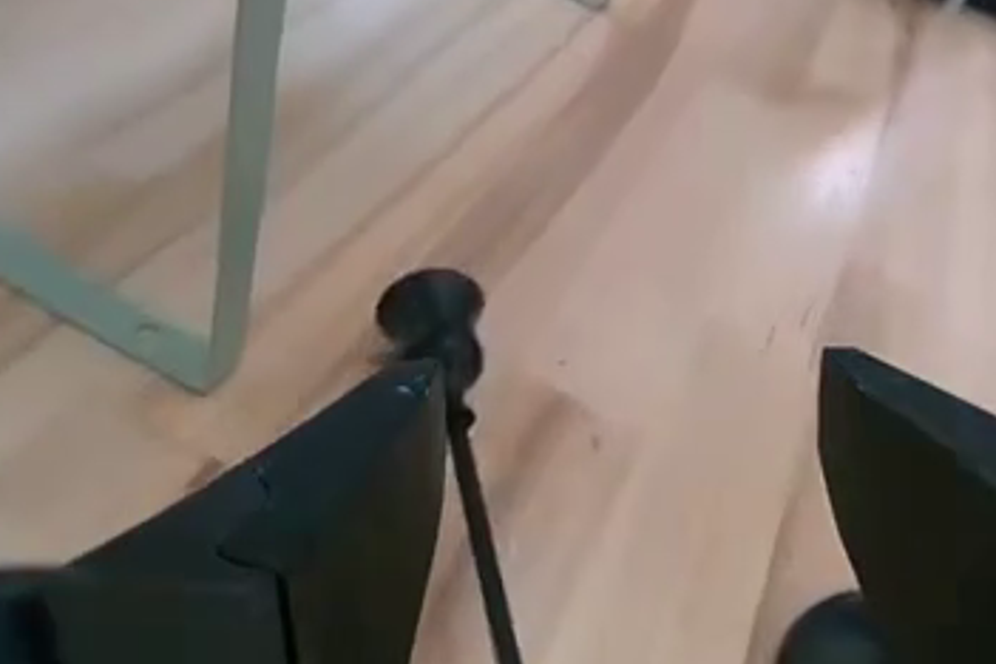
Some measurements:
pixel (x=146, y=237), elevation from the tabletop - 0 centimetres.
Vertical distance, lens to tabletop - 22 centimetres.
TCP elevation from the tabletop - 14 centimetres.
